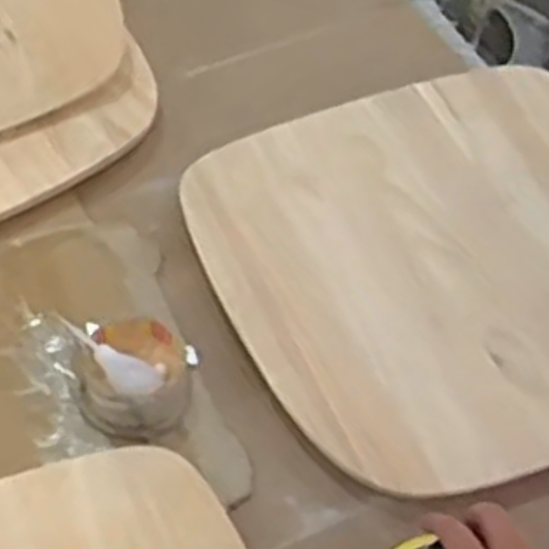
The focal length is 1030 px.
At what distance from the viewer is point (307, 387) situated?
854 mm

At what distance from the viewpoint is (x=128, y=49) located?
1044mm

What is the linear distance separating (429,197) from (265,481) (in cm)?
32.3

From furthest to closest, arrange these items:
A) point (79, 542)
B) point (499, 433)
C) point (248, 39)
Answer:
1. point (248, 39)
2. point (499, 433)
3. point (79, 542)

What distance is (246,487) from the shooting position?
82.9cm

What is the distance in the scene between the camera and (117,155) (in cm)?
100.0

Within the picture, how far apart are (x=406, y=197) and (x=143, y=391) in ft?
1.07

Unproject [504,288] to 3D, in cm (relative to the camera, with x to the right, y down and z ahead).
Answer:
(20.4, 1.3, 92.6)

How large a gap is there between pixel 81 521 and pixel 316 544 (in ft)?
0.60

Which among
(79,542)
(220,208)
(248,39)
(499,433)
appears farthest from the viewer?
(248,39)

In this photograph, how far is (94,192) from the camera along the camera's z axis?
1.00m

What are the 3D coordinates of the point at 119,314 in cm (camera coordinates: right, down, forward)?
(-13.7, 3.5, 90.5)

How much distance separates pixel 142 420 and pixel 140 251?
0.624 ft

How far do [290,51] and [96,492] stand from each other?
597mm

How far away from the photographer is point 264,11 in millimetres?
1324

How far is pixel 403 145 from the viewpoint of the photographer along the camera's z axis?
1018 millimetres

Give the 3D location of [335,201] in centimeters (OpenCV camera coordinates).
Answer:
(5.7, -6.8, 97.0)

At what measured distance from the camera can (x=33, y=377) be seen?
869 mm

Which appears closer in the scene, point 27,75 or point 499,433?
point 499,433

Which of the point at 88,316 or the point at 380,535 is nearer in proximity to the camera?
the point at 380,535

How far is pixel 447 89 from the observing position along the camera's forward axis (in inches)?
41.85

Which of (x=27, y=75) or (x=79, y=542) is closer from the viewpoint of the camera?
(x=79, y=542)

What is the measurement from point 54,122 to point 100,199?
9.0 cm
